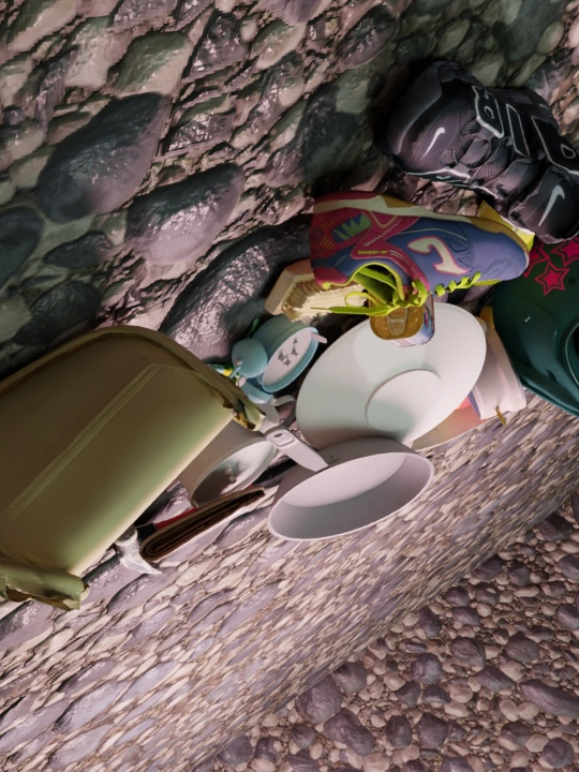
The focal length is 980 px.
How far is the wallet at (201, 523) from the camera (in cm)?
100.7
